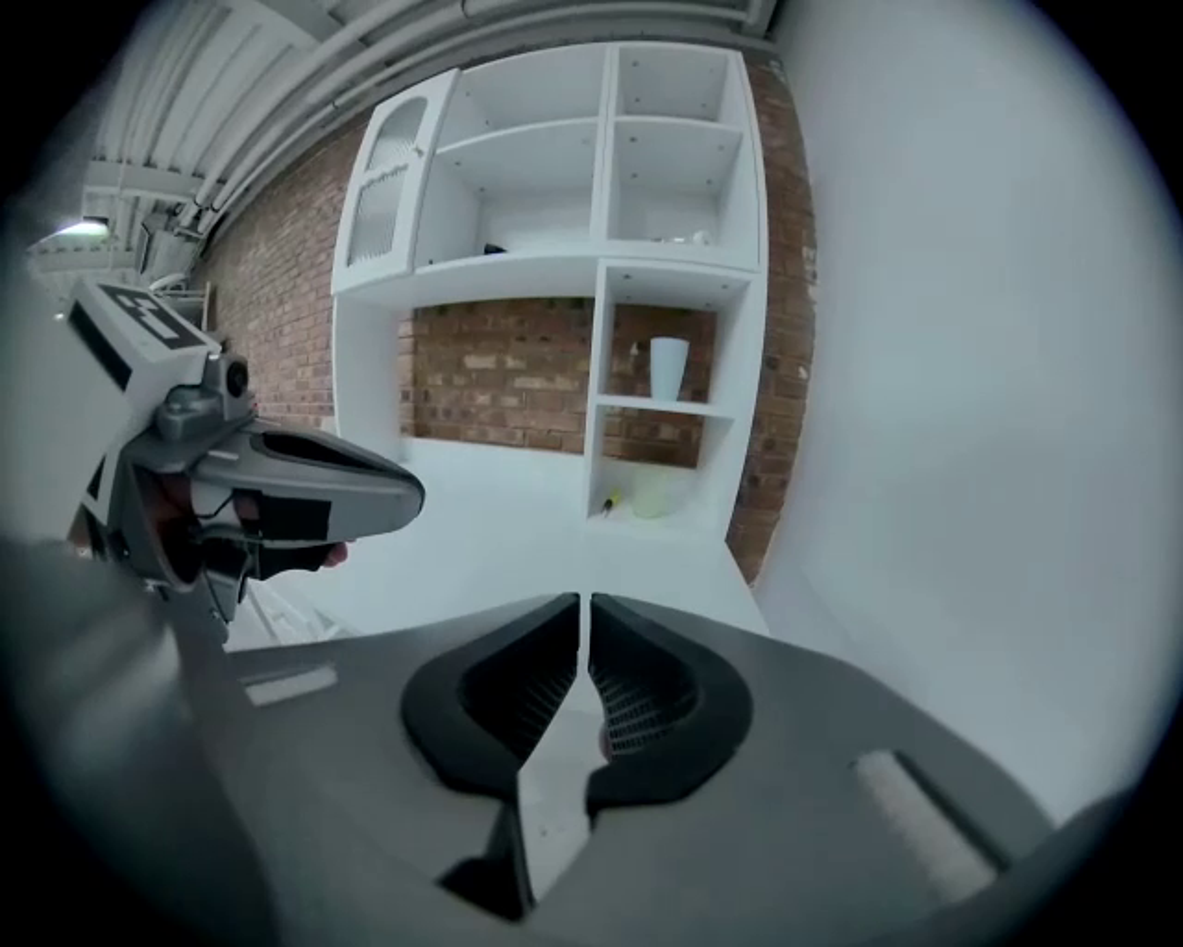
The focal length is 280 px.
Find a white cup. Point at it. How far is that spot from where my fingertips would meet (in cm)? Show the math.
Where the fingertips would meet: pixel (572, 592), depth ≈ 10.7 cm
White cup: pixel (668, 367), depth ≈ 53.8 cm
Forward = object depth - fingertip depth = 53.8 - 10.7 = 43.1 cm
Right of the fingertips ≈ 16.6 cm
Down from the fingertips ≈ -24.6 cm
Distance = √(forward² + right² + down²) = √(43.1² + 16.6² + (-24.6)²) = 52.3 cm
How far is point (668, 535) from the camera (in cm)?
53.4
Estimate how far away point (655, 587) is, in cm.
39.6
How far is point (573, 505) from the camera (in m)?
0.653
